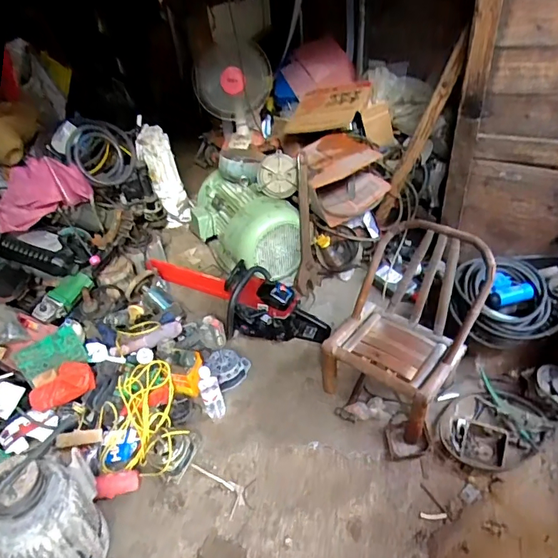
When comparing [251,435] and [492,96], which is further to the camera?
[251,435]

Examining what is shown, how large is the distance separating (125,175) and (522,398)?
1399 millimetres

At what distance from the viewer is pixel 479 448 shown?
1214 millimetres

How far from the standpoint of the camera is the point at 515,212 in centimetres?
127.7

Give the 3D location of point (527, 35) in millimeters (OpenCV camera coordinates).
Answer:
(461, -453, 833)

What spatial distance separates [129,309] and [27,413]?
0.41m

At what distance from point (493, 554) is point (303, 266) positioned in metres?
0.97

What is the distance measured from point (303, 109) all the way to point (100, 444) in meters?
1.11

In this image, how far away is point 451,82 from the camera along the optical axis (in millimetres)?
1019

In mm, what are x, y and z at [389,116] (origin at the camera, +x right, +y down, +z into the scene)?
(327, -482, 1326)

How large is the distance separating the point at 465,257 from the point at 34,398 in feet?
4.34

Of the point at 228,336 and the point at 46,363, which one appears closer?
the point at 46,363

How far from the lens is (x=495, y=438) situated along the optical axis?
1.22 meters

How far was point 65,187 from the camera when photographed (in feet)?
4.24

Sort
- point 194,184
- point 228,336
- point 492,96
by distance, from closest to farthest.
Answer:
1. point 492,96
2. point 228,336
3. point 194,184

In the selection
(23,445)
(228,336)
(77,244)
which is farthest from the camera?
(228,336)

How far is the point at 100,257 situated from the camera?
4.518ft

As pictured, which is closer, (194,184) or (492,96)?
(492,96)

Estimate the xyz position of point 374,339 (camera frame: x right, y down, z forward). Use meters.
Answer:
(0.273, 0.175, 1.284)

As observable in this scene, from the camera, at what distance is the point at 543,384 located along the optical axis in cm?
122.4

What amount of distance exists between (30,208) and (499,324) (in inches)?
52.97

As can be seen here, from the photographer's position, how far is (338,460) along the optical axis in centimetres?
126.3

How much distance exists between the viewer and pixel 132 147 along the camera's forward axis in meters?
1.46
